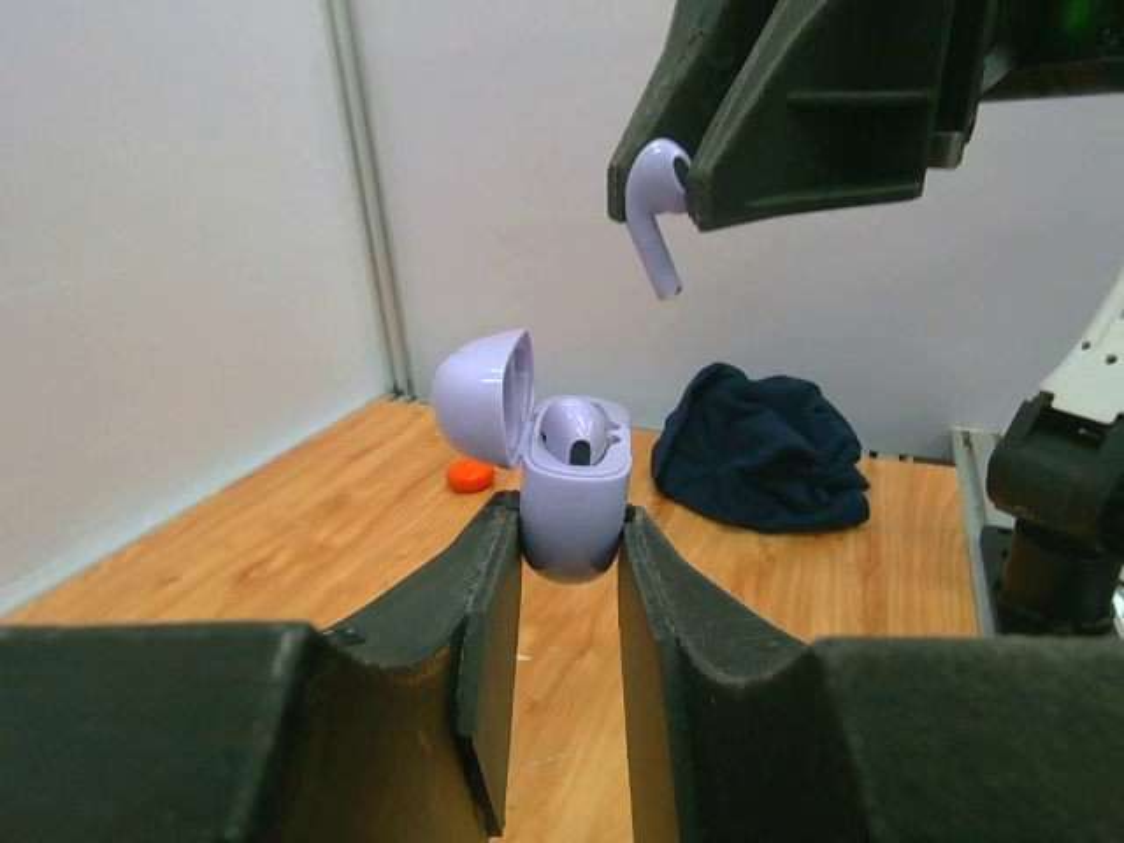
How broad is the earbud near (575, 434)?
1.3cm
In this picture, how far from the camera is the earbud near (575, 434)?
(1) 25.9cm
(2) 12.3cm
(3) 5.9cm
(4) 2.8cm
(2) 12.3cm
